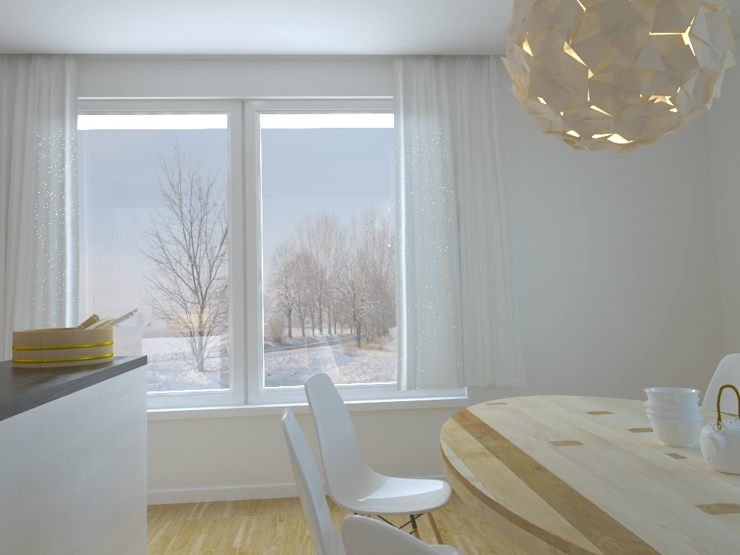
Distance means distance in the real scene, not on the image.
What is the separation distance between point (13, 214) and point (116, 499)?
6.98 ft

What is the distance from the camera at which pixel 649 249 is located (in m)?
4.29

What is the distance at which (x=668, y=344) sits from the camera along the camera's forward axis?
14.0 ft

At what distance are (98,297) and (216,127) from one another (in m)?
1.29

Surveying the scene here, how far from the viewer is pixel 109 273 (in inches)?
162

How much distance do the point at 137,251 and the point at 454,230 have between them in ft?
6.47

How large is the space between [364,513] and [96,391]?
39.9 inches

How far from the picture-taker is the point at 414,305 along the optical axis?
411 cm

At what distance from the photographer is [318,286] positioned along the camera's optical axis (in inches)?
166

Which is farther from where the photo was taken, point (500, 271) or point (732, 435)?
point (500, 271)

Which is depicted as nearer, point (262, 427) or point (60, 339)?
point (60, 339)

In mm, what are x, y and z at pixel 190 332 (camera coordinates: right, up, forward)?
(-1114, -336, 4136)

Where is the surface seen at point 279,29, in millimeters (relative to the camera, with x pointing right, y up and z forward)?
(-509, 1401, 3661)

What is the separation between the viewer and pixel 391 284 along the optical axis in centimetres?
424

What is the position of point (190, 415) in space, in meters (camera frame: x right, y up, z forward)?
(-1.06, -0.82, 3.98)

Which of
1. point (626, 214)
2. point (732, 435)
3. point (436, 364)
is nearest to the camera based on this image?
point (732, 435)

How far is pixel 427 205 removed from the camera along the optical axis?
4.09m

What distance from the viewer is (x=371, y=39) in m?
3.84

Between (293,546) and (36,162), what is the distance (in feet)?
8.70

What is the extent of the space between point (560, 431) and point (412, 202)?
221 cm

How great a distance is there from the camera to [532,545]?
4.43ft

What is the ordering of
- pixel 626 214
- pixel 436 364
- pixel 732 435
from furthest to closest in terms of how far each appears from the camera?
pixel 626 214
pixel 436 364
pixel 732 435
